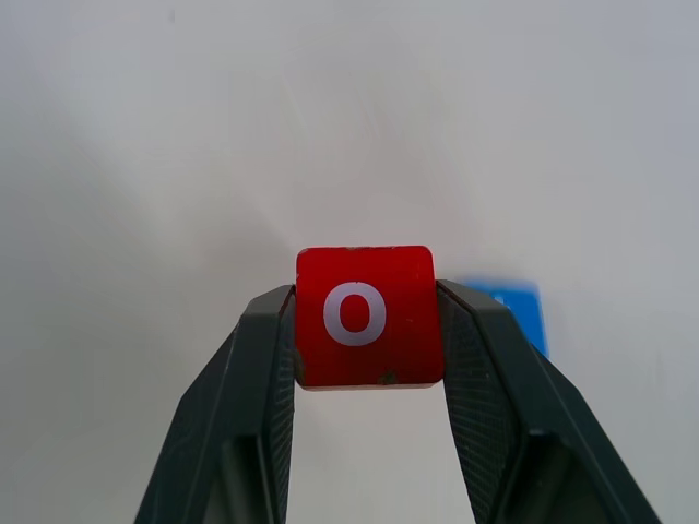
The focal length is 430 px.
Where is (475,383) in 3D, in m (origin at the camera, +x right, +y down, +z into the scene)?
(0.022, 0.020, 0.072)

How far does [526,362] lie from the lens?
0.213ft

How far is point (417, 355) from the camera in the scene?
0.302ft

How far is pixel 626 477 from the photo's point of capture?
0.186 ft

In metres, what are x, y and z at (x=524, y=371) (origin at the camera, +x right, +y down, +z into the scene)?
(0.027, 0.016, 0.064)

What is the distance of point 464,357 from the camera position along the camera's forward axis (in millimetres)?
77

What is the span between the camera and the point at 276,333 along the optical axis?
7.2 centimetres

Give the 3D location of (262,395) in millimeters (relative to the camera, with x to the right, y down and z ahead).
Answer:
(-11, 19, 61)

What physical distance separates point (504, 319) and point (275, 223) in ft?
0.351

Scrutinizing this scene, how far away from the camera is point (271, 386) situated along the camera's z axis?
0.063 metres

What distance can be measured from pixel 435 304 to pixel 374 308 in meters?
0.014

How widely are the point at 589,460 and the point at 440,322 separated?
40mm

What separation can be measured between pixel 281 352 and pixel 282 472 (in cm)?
1.9

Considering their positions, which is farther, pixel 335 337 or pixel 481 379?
pixel 335 337

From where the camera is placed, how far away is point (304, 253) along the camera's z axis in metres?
0.100

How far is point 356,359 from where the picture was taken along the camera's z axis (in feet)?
0.301

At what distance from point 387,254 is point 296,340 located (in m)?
0.028

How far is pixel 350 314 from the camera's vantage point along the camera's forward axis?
0.095 m

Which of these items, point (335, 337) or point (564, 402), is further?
point (335, 337)

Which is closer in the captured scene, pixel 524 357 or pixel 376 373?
pixel 524 357

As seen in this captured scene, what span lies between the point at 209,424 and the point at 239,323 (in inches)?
0.76
